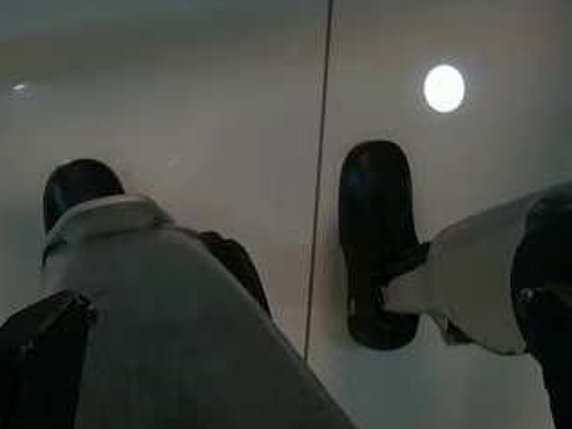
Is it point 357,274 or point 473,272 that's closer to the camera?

Point 473,272.

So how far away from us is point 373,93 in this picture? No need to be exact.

Roughly 27 in.

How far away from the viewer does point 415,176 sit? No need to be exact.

Roughly 28 in.

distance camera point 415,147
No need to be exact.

Roughly 28 in.

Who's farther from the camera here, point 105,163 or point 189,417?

Point 105,163.

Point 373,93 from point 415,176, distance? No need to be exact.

Roughly 3 in.

